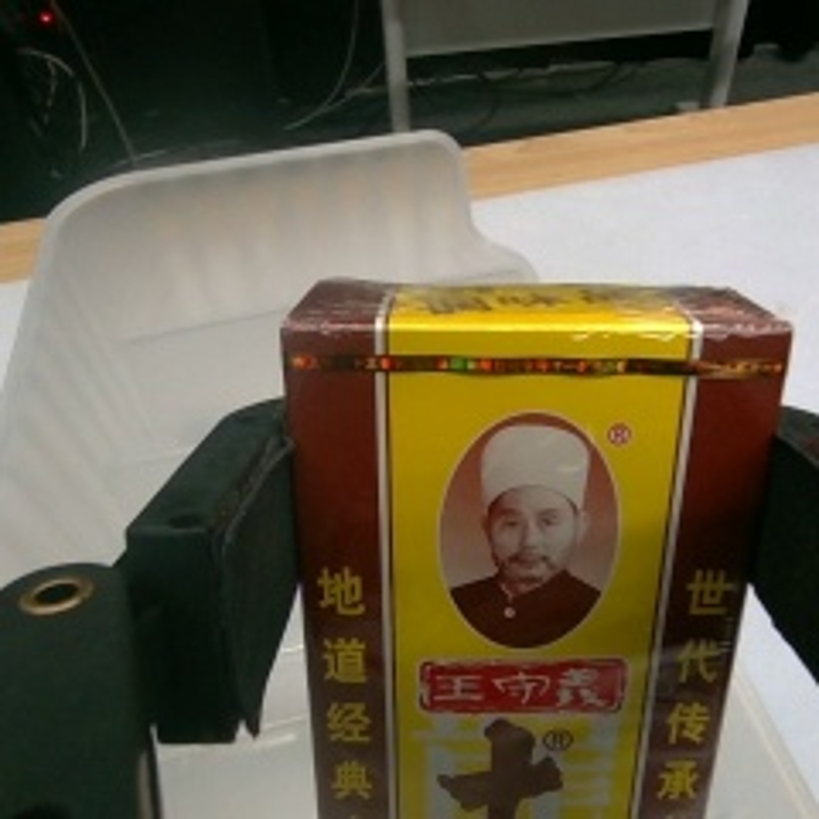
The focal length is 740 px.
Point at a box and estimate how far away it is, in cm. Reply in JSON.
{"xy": [534, 421], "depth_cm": 8.5}
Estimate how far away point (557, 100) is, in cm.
176.7
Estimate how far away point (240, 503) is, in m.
0.073
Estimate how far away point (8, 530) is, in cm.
14.6
